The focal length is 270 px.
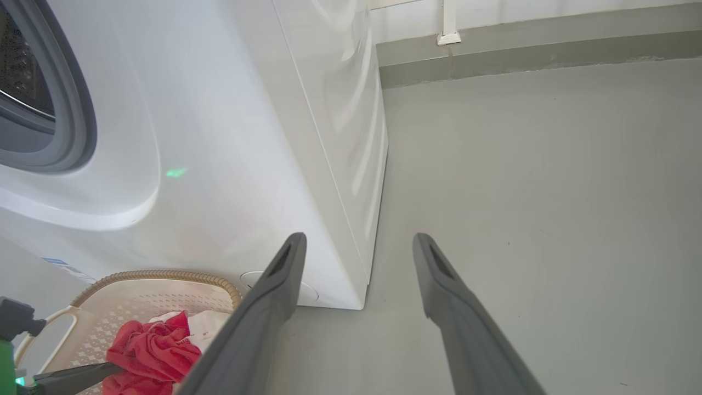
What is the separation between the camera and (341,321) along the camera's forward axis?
42.5 centimetres

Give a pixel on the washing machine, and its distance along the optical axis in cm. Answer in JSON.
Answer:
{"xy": [247, 136], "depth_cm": 18.6}

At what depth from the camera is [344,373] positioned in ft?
1.225

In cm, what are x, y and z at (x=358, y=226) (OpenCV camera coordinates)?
(1.2, 0.9, 37.2)

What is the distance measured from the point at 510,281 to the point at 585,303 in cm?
9.6

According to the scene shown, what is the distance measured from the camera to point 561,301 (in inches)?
14.58

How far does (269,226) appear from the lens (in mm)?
268

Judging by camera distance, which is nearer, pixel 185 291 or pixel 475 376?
pixel 475 376

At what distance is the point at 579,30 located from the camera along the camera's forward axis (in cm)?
76.2

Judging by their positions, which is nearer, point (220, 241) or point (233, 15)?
point (233, 15)

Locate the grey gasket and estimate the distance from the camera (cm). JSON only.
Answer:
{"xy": [71, 109], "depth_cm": 21.4}

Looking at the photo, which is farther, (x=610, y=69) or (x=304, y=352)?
(x=610, y=69)

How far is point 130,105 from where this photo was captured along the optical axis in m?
0.203

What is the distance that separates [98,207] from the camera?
1.069 ft

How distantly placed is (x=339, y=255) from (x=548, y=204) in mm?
421

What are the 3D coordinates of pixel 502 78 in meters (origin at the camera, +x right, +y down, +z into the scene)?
(0.469, -0.437, 0.818)

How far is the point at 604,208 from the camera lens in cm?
45.0

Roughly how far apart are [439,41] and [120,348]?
1.116 m

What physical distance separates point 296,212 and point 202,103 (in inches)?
4.30
